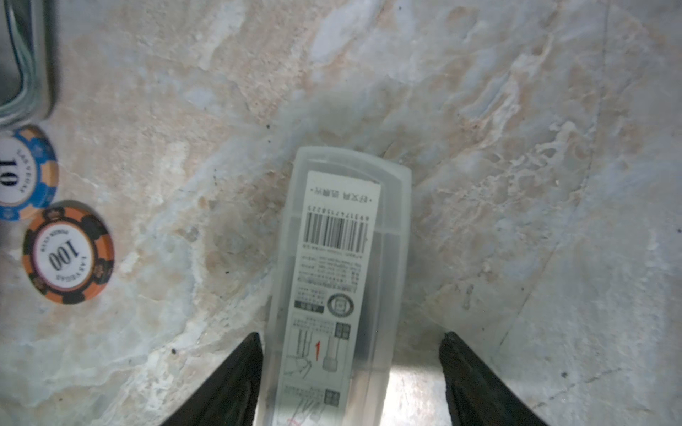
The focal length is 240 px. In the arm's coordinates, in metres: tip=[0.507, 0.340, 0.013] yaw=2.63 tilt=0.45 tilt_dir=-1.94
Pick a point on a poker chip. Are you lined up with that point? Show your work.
Poker chip: at (67, 240)
Spot straight below the gripper: (347, 347)
Error right in the picture ~ -0.121 m
Error up in the picture ~ 0.038 m
Picture right, in the arm's axes = (cos(yaw), sin(yaw)) = (cos(2.63), sin(2.63)) = (-0.872, 0.490)
Picture up, in the arm's axes = (-sin(yaw), cos(yaw)) = (-0.490, -0.872)
Move = error right * picture right + error up * picture up = -0.121 * (-0.872, 0.490) + 0.038 * (-0.490, -0.872) = (0.087, -0.092) m
Goal = tip + move = (0.507, 0.340) + (0.087, -0.092) = (0.594, 0.248) m
Length of the move = sqrt(0.087**2 + (-0.092)**2) = 0.127 m
Lined up (within 0.02 m)? 0.127 >= 0.02, so no
